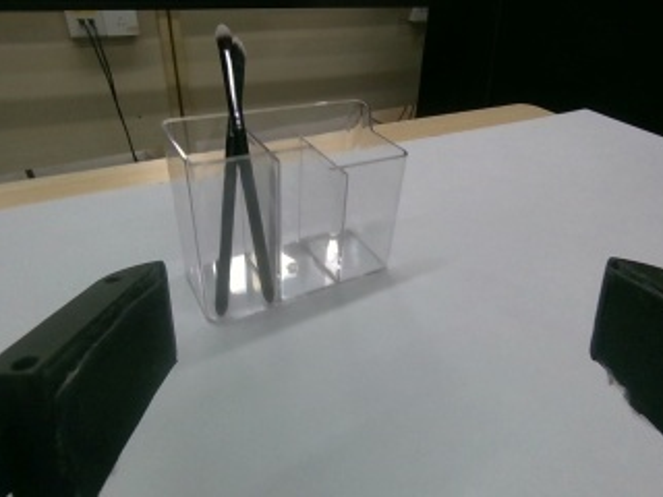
Query: From where this photo was taken, how far away is the spot at (409, 444), in inches? No need to be exact.
Result: 8 in
Query: Estimate how far from the lens the spot at (63, 44) is. (in inches) No need to be exact.
Result: 47 in
Query: Give me the range from the camera to the spot at (473, 92). (in inches) No need to be exact.
Result: 60 in
Query: What depth would a depth sensor at the camera report for the spot at (454, 429), in inches? No need to be exact.
Result: 8 in
Query: Check if the spot at (382, 423) is closer to camera than the spot at (535, 30).
Result: Yes
Query: How far does the spot at (9, 305) lie from the point of view of this shot, in inches? No need to be exact.
Result: 10 in
Query: Distance between the spot at (63, 44) and the spot at (473, 92) please
(in inches) No need to be exact.
Result: 49 in
